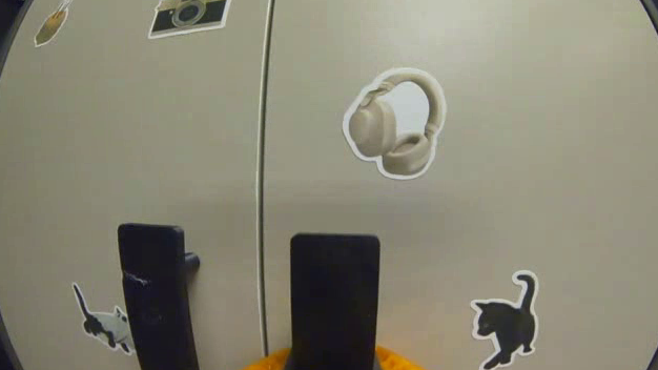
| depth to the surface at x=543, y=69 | 15.7 centimeters |
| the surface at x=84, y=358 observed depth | 15.4 centimeters |
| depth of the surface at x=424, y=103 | 15.4 centimeters |
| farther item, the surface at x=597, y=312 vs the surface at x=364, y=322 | The surface at x=597, y=312 |
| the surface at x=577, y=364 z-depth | 13.8 centimeters |
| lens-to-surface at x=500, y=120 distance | 15.6 centimeters |
